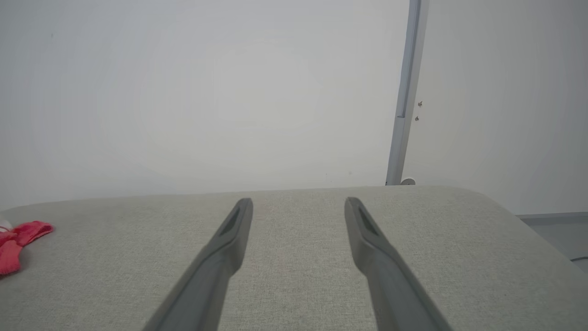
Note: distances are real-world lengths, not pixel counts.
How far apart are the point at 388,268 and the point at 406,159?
580 mm

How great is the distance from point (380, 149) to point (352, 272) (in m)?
0.34

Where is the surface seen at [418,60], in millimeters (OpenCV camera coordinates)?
(271, -224, 476)

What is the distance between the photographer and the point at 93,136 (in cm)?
53.0

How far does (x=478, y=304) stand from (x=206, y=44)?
580 millimetres

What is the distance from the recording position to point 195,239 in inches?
13.17

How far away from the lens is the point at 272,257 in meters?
0.29

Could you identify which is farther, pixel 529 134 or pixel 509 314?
pixel 529 134

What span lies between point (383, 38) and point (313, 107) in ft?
0.63

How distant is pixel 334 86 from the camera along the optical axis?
47.3 cm

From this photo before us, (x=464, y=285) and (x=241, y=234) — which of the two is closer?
(x=241, y=234)

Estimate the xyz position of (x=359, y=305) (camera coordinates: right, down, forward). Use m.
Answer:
(0.069, 0.147, 0.231)

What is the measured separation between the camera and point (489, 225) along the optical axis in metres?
0.32

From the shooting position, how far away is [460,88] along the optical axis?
0.51 meters

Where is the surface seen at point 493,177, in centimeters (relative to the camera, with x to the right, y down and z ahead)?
(55.6, 3.6, 60.5)

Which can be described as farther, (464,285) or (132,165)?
(132,165)

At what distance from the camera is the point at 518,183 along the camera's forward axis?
2.023ft

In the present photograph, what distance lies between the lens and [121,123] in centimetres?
51.7

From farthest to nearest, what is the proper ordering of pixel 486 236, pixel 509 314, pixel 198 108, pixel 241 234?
pixel 198 108
pixel 486 236
pixel 509 314
pixel 241 234

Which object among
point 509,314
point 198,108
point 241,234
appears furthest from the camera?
point 198,108

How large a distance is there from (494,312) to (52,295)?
19.99 inches

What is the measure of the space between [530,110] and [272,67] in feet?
2.08

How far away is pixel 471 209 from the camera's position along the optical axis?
1.147ft
